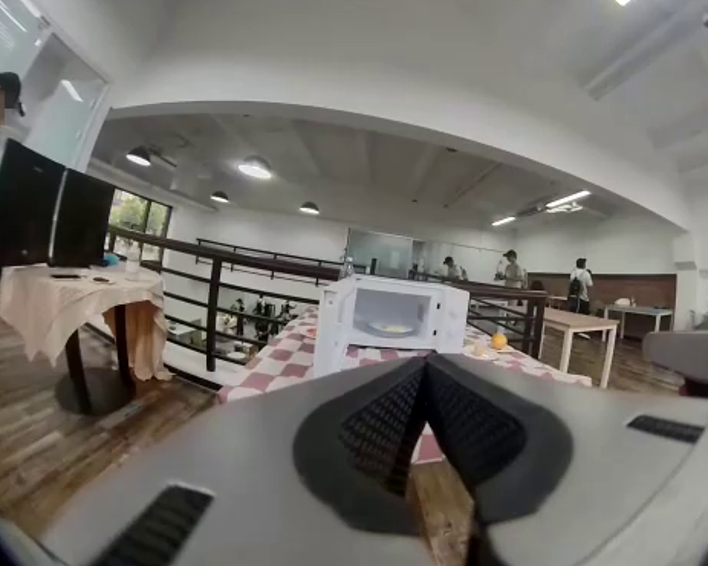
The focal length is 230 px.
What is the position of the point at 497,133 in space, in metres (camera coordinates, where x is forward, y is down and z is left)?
(1.349, -1.184, -1.097)

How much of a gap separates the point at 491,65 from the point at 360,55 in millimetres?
1235

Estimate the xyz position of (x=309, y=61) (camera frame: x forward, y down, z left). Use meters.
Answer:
(1.439, -1.775, 0.487)

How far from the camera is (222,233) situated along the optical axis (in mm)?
5512

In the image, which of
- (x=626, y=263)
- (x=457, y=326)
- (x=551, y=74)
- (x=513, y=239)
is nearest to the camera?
(x=457, y=326)

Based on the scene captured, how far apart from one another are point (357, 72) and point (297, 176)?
4.208m

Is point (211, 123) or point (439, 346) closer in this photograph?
point (439, 346)

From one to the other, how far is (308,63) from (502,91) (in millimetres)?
1724

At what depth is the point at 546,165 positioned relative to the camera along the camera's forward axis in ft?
4.404

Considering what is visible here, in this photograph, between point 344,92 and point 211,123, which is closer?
point 344,92

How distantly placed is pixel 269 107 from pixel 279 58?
50.8 centimetres

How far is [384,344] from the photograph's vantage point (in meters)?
0.833

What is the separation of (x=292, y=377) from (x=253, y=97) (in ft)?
6.625

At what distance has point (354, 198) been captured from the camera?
5.276m

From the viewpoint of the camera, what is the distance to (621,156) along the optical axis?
3.956 ft

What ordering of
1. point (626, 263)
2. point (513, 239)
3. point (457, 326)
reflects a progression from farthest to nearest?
point (513, 239), point (626, 263), point (457, 326)

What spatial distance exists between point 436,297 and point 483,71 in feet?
7.063

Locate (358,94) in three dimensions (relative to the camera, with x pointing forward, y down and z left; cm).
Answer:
(142.5, -141.5, 4.0)

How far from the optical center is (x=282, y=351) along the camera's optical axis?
73.5 cm

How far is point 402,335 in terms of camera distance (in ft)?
2.838

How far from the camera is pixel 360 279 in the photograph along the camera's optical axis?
0.821 meters

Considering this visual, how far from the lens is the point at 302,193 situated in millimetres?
5352
